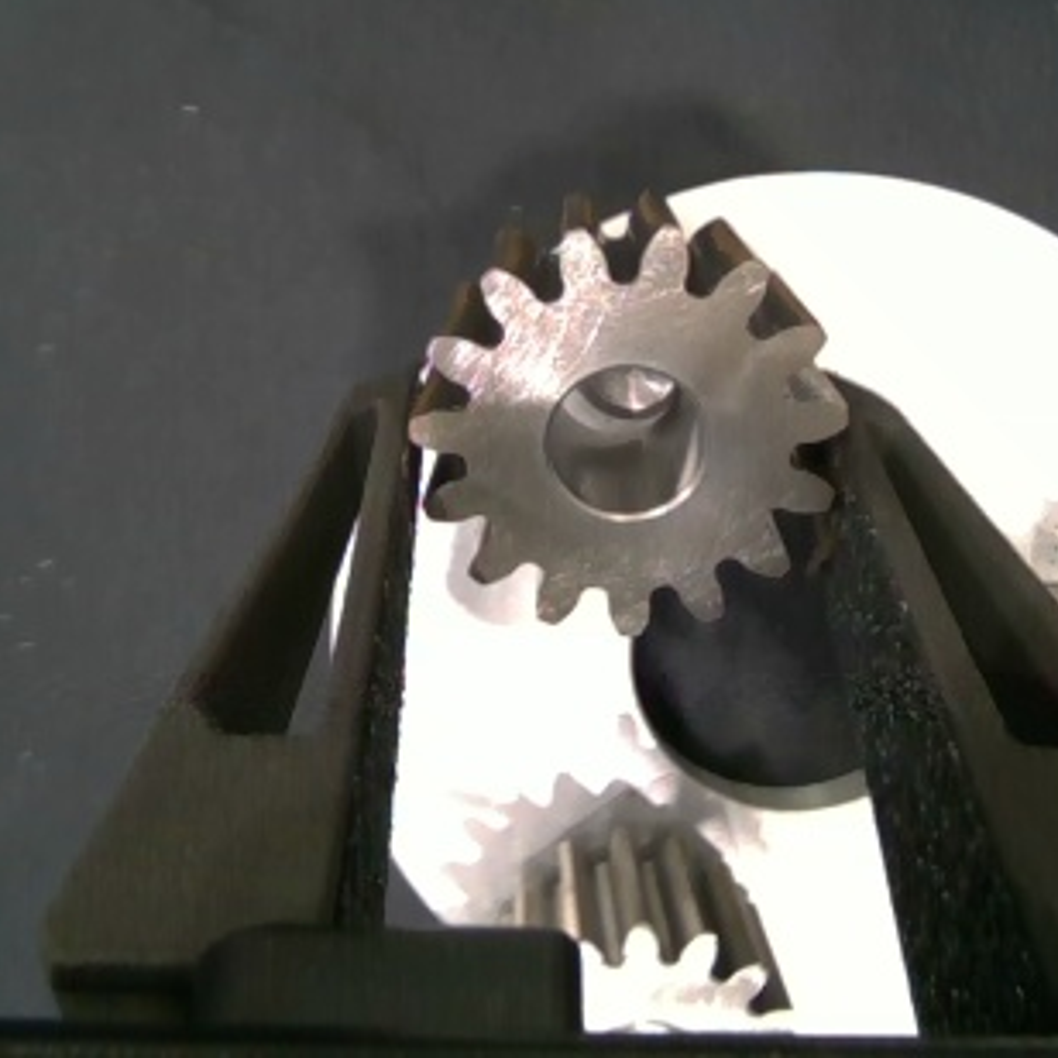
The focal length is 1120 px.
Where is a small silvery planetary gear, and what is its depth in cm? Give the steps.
Position in the image: (606, 472)
Edges: (540, 566), (743, 244)
Apparent span = sqrt((743 - 540)**2 + (566 - 244)**2) = 381 px
True span ~ 3.7 cm
Distance from the camera = focal length * true span / apparent span = 1120 * 3.7 / 381 = 10.9 cm
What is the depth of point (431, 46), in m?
0.16
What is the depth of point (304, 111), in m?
0.16
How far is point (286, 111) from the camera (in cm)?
15.7
